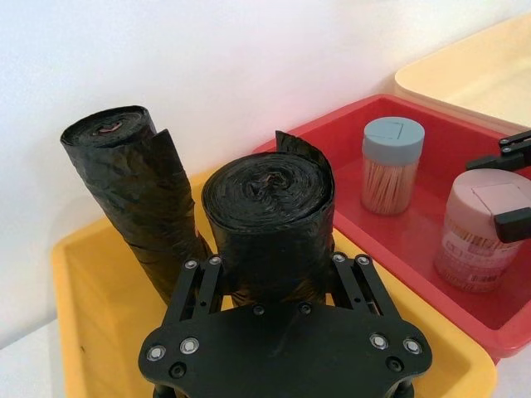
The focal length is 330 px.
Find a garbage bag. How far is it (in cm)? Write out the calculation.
Location: (270, 216)
Edge pixels: (209, 220), (332, 215)
Apparent size = √((332 - 209)² + (220 - 215)²) = 123 px
True size ≈ 4.6 cm
Distance from the camera = focal length × true size / apparent size = 330 × 4.6 / 123 = 12.3 cm
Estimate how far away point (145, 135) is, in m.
0.177
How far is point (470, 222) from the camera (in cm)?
20.1
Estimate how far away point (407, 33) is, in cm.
38.7
